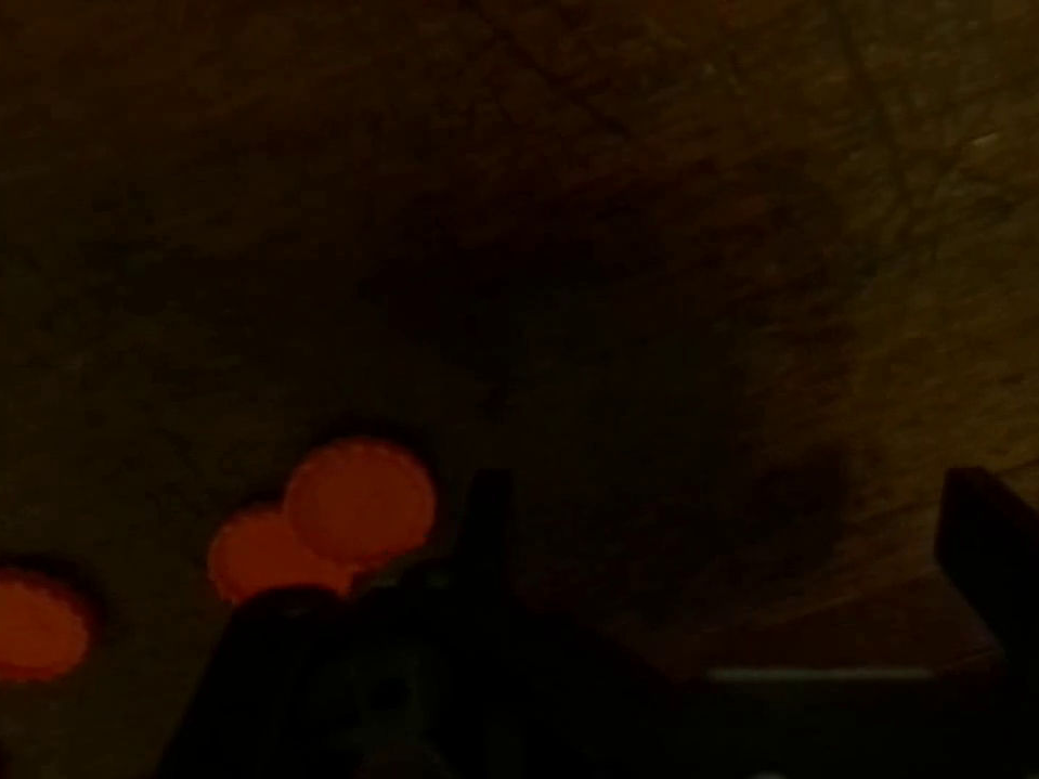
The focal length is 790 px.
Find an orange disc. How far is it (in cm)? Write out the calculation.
Location: (359, 494)
Edge pixels: (285, 500), (434, 500)
Size in pixels = 434 − 285 = 149 px
Actual size ≈ 3.1 cm
Distance = focal length × actual size / size in pixels = 790 × 3.1 / 149 = 16.4 cm
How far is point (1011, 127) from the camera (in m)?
0.150
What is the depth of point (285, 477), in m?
0.173
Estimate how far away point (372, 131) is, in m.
0.137
